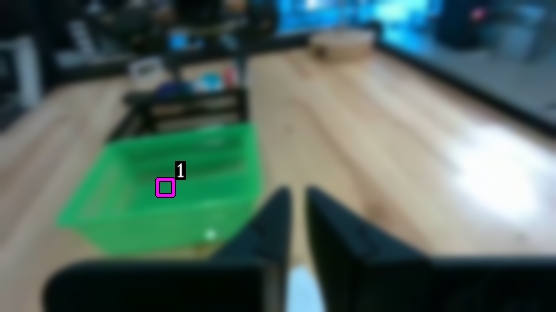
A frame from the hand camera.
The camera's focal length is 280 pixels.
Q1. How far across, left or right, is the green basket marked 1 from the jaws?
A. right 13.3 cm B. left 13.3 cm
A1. B

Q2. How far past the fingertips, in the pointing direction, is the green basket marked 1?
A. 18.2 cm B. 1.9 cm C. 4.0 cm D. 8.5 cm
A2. A

